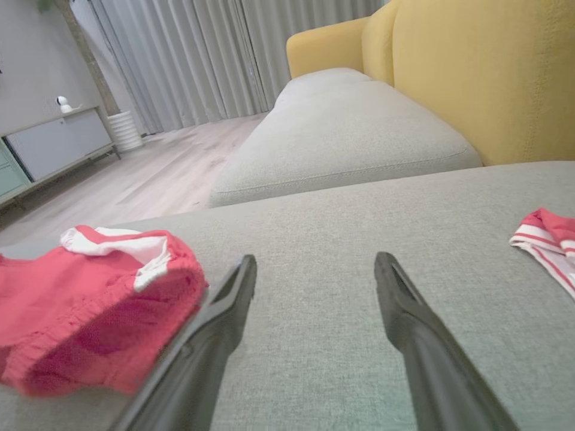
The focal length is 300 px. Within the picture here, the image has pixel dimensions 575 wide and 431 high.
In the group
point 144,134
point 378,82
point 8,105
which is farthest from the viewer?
point 144,134

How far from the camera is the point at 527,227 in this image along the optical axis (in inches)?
8.29

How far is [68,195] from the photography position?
2226 mm

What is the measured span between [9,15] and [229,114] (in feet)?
6.470

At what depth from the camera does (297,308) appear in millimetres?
204

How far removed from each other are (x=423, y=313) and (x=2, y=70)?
330.4 centimetres

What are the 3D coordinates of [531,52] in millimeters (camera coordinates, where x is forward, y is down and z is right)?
(413, -241, 358)

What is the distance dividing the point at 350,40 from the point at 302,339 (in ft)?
8.916

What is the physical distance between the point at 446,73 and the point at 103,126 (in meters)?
2.941

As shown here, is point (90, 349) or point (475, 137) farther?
point (475, 137)

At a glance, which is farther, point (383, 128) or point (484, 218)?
point (383, 128)

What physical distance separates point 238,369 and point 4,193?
96.79 inches

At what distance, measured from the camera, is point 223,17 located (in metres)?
3.211

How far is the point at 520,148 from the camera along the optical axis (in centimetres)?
47.2

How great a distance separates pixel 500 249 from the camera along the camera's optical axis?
0.212 m

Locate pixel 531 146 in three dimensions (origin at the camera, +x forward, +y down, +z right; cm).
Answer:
(45.7, -11.4, 40.1)

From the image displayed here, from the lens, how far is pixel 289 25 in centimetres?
316.4

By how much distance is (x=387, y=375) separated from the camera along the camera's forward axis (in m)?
0.150

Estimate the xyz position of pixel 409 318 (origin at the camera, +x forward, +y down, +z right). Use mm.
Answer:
(73, 27, 32)

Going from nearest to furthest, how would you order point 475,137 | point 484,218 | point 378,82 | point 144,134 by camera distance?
point 484,218 → point 475,137 → point 378,82 → point 144,134

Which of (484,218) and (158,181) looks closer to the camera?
(484,218)

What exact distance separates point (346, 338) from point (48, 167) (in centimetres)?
270.2

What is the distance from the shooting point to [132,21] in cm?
333.1
